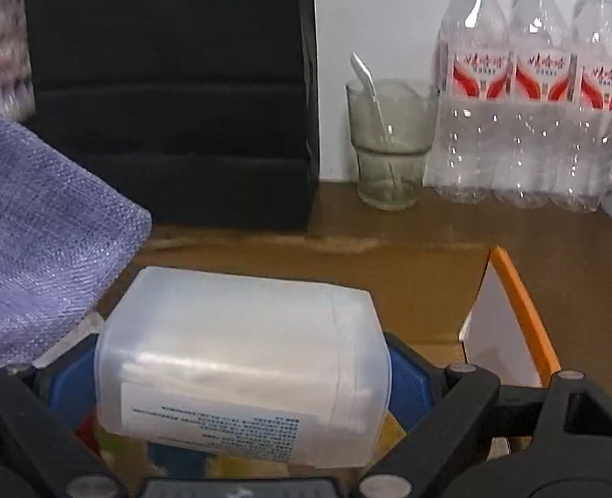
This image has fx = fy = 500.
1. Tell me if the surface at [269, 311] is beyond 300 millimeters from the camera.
No
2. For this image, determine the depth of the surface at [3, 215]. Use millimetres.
167 millimeters
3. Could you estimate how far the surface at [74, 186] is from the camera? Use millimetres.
177 millimeters
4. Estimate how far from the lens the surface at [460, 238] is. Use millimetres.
421 millimeters
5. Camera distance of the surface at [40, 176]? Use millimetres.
169 millimeters
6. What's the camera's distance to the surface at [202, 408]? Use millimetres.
103 millimeters
